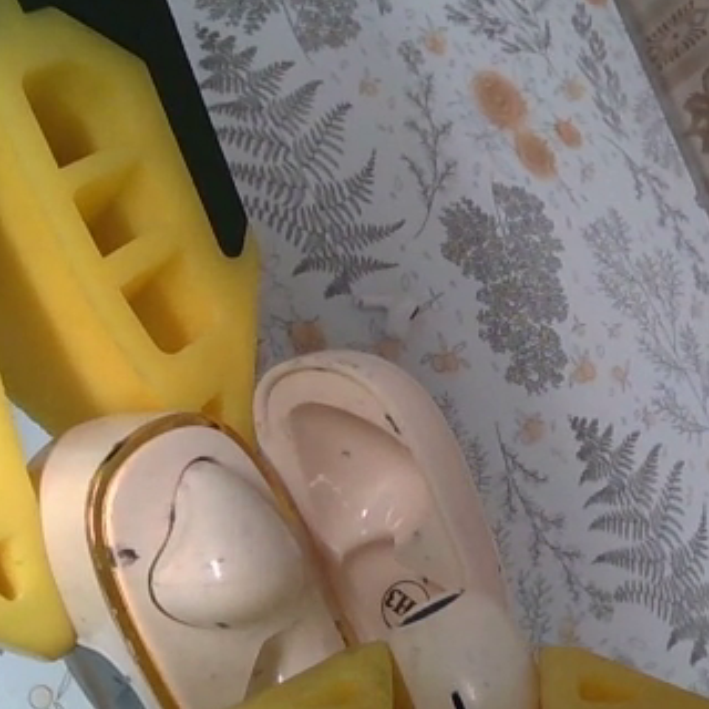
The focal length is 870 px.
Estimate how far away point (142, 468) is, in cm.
8.7
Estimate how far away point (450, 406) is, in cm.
45.4
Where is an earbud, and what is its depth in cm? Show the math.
Location: (464, 663)
Edge pixels: (408, 697), (534, 669)
Size in pixels = √((534 - 408)² + (697 - 669)²) = 129 px
Actual size ≈ 1.3 cm
Depth = focal length × actual size / size in pixels = 870 × 1.3 / 129 = 8.8 cm
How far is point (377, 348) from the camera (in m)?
0.440
